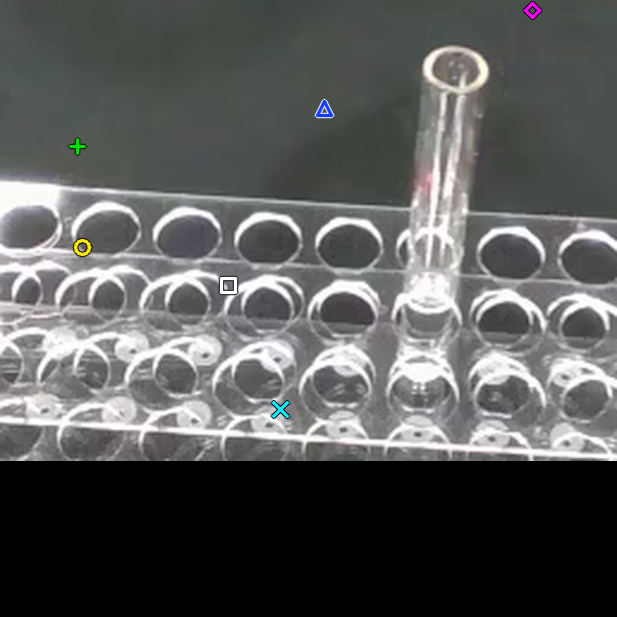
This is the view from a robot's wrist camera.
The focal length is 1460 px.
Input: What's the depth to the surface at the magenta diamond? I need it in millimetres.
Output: From the viewpoint of this photo, the surface at the magenta diamond is 588 millimetres away.
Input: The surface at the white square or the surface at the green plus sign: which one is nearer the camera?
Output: Depth-wise, of the surface at the white square and the surface at the green plus sign, the nearer is the surface at the white square.
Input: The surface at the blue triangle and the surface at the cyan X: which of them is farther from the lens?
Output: Of the surface at the blue triangle and the surface at the cyan X, the more distant from the viewpoint is the surface at the blue triangle.
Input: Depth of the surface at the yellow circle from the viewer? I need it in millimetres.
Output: The scene depth at the surface at the yellow circle is 481 millimetres.
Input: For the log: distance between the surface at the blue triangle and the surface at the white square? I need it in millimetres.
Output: distance from the surface at the blue triangle to the surface at the white square is roughly 115 millimetres
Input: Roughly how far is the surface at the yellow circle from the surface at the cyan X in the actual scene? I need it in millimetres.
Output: The distance separating the surface at the yellow circle and the surface at the cyan X is roughly 93 millimetres.
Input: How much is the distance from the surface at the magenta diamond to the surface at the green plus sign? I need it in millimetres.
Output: The distance from the surface at the magenta diamond to the surface at the green plus sign is 190 millimetres.
